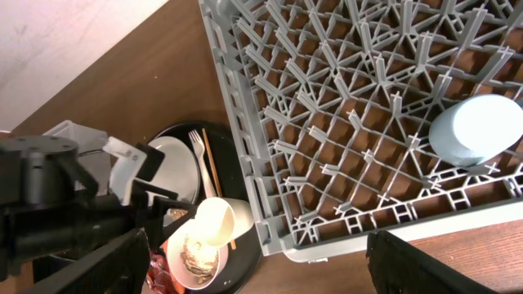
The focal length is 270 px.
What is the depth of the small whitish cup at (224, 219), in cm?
40.8
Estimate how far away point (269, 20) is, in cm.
48.2
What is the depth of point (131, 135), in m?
0.655
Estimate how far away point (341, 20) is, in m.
0.430
